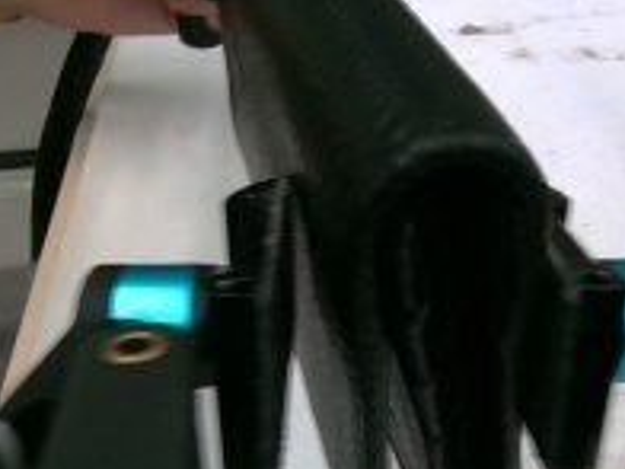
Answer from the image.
- The spot at (14, 231) closer than the spot at (403, 279)?
- Nope.
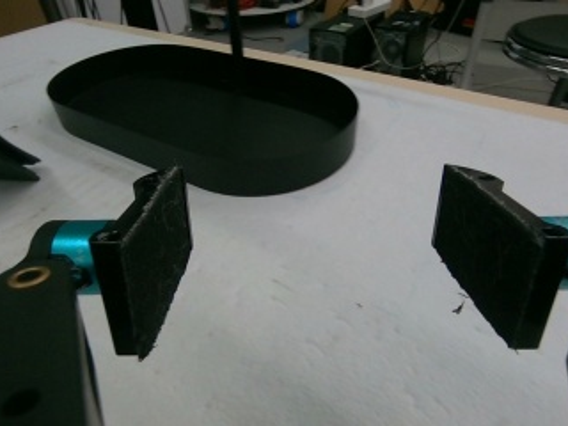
- The spot at (311, 364) closer than the spot at (499, 55)?
- Yep.
